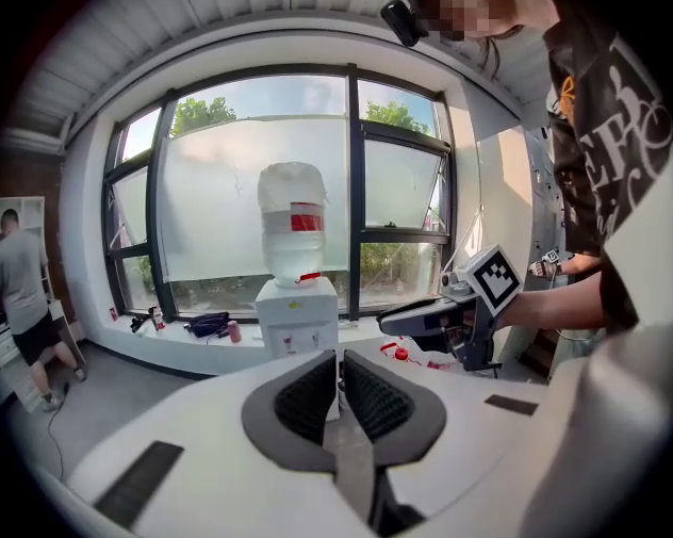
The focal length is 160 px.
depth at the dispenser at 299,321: 0.6 metres
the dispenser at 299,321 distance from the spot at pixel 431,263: 1.4 metres
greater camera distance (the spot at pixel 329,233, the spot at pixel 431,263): the spot at pixel 431,263
